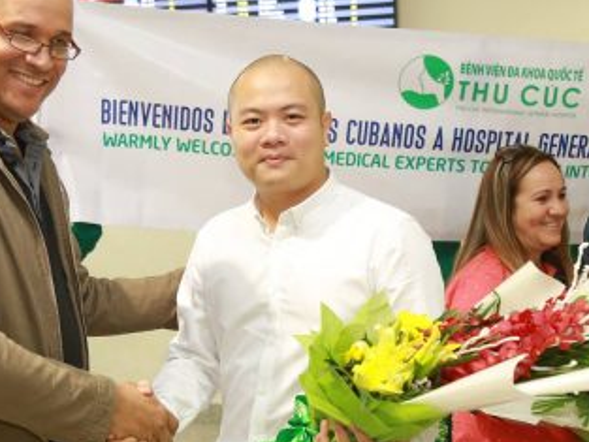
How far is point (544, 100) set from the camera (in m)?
3.39

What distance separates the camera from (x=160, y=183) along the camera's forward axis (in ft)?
10.7

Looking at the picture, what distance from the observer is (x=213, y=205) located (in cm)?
331

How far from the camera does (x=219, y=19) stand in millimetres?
3241

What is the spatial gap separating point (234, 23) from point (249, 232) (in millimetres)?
1464

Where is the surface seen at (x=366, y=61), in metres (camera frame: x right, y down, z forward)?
(0.22, -0.50, 3.33)

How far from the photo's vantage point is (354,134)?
334 cm

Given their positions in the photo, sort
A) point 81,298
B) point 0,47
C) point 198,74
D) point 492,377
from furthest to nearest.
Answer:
point 198,74, point 81,298, point 0,47, point 492,377

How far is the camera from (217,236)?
1.97 meters

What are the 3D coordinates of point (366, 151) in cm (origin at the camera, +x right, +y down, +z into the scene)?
(22, -22, 335)

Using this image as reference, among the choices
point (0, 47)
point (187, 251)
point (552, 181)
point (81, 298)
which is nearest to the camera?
point (0, 47)

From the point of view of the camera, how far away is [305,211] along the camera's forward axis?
185 centimetres

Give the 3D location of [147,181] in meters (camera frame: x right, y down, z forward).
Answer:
(-0.45, -0.12, 3.25)

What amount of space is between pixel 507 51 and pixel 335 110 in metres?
0.57

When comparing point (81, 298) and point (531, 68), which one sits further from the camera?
point (531, 68)

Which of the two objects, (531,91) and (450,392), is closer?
(450,392)

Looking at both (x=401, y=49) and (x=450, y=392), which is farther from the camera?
(x=401, y=49)

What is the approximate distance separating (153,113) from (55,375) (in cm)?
167

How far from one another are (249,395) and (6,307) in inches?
17.6

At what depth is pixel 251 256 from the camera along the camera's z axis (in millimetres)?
1889

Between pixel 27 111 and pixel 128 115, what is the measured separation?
52.8 inches

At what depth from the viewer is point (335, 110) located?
3323mm

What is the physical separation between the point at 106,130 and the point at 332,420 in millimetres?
1840
